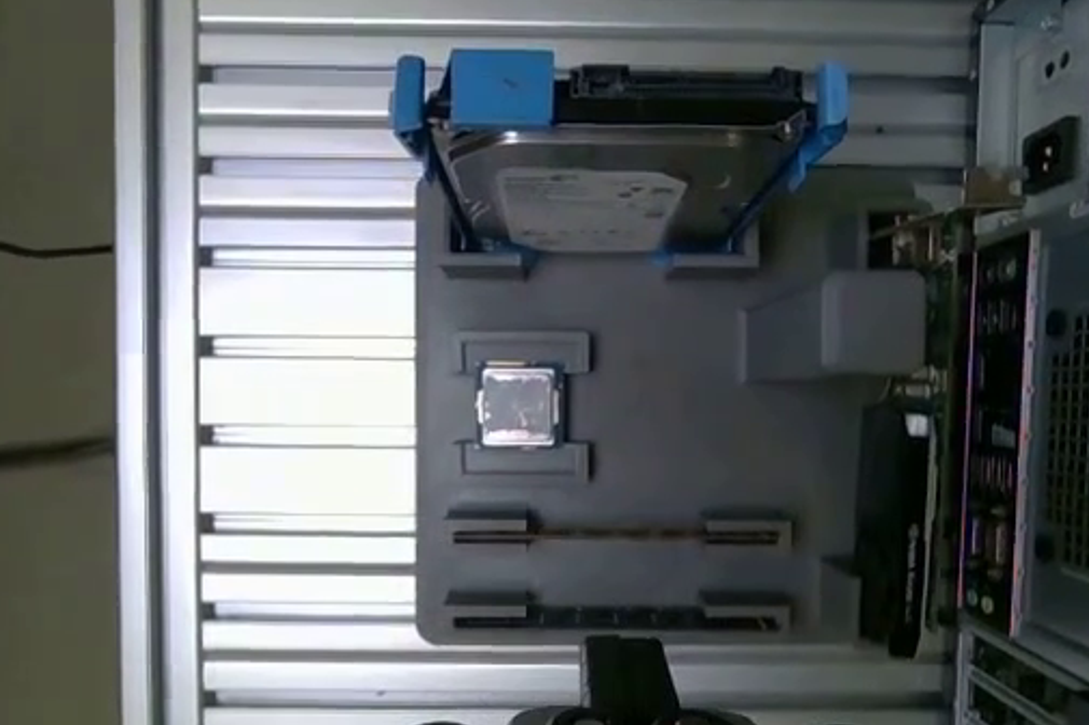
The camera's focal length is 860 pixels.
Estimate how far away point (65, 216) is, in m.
1.17
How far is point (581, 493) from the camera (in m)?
0.37
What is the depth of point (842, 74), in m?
0.21
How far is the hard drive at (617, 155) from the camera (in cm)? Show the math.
Real span: about 11.4 cm
Edges: (408, 148), (813, 163)
Apparent span = sqrt((813 - 408)^2 + (163 - 148)^2) = 405 px
Distance from the camera = focal length * real span / apparent span = 860 * 11.4 / 405 = 24.2 cm
